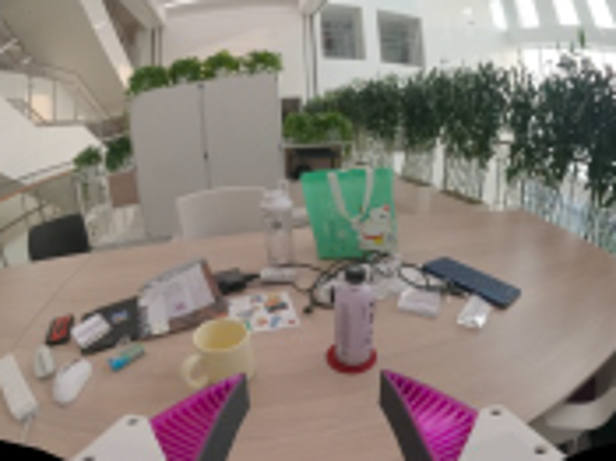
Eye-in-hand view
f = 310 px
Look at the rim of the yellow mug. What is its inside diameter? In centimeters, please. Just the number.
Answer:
8.5
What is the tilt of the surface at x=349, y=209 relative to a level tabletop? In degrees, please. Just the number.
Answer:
90
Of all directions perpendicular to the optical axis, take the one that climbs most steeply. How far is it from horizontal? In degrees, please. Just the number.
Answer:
72
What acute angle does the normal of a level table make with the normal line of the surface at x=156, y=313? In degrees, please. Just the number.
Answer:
5
